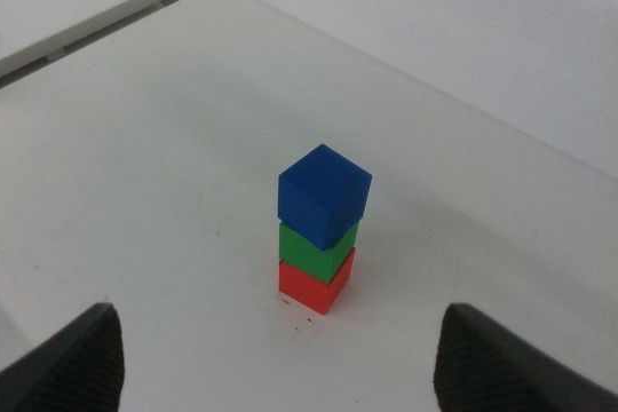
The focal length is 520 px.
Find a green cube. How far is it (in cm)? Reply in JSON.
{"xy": [316, 262], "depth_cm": 41.6}
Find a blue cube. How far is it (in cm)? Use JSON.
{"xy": [324, 182], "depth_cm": 37.4}
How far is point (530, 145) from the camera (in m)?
0.63
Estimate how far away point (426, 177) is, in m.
0.60
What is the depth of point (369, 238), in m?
0.54
